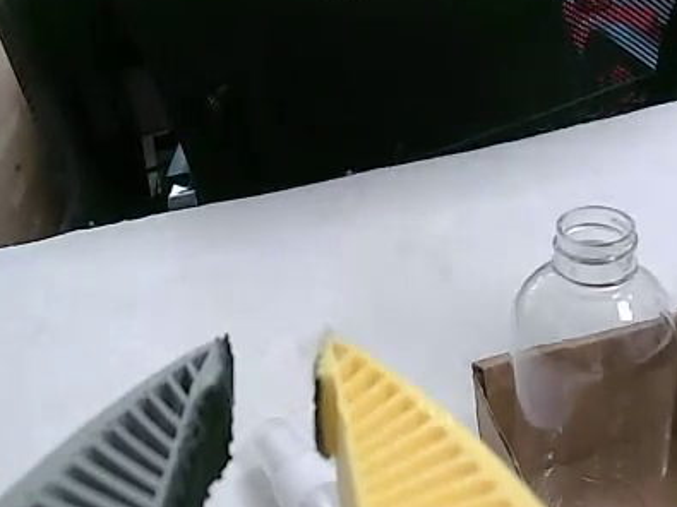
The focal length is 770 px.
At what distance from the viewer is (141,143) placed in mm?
1893

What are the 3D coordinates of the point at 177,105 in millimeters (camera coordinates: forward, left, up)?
(648, 138, 127)

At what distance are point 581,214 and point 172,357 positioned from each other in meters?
0.216

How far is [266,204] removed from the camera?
1.499 ft

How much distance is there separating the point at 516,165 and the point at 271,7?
0.747ft

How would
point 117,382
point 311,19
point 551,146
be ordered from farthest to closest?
point 311,19
point 551,146
point 117,382

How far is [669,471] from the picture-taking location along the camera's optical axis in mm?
265

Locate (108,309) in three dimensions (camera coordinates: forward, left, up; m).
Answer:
(0.396, 0.119, -0.029)

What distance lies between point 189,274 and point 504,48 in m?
0.340

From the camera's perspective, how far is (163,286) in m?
0.404

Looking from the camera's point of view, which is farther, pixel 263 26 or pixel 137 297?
pixel 263 26

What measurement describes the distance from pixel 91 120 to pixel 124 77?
130 mm

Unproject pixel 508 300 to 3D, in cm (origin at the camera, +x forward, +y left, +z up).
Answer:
(35.2, -7.5, -2.1)

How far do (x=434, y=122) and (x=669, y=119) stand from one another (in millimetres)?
230

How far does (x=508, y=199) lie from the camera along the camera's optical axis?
41.9 centimetres

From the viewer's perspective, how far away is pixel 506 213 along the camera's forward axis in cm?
40.9

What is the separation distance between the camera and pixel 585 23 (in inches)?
23.97

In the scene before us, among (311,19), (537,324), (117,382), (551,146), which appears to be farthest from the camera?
(311,19)

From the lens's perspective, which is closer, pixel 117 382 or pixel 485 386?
pixel 485 386

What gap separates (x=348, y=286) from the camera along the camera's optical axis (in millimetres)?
379

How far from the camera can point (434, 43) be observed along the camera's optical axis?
23.46 inches

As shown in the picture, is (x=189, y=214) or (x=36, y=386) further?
(x=189, y=214)

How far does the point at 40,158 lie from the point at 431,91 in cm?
108.8
